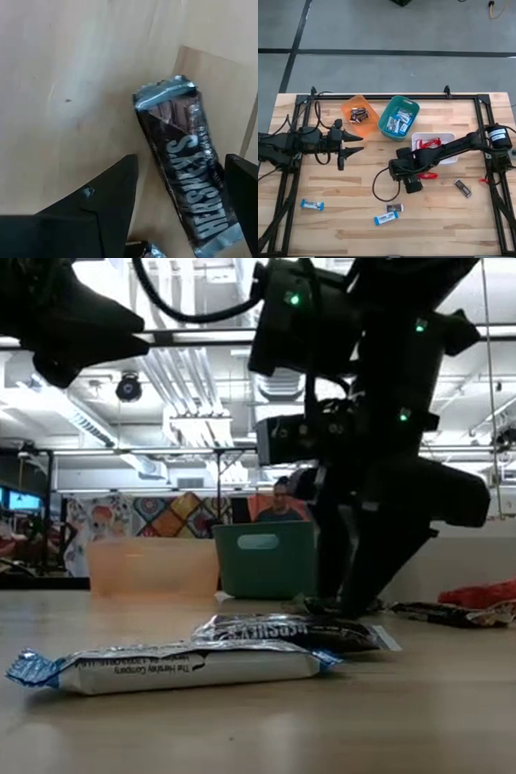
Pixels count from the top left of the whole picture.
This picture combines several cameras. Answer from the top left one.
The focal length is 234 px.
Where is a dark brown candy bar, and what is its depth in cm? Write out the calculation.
Location: (187, 172)
Edges: (162, 177), (218, 157)
Apparent span = sqrt((218 - 162)**2 + (177 - 157)**2) = 59 px
Actual span ~ 2.6 cm
Depth = focal length * actual span / apparent span = 234 * 2.6 / 59 = 10.3 cm
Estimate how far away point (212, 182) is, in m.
0.103
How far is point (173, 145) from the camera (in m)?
0.097
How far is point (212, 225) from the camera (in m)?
0.106
